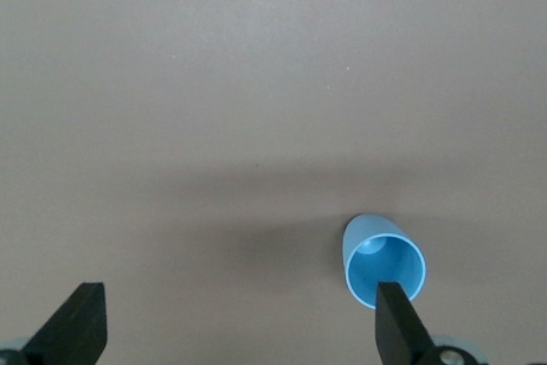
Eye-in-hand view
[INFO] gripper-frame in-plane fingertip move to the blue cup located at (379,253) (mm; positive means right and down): [138, 130]
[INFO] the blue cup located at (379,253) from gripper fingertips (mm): 417
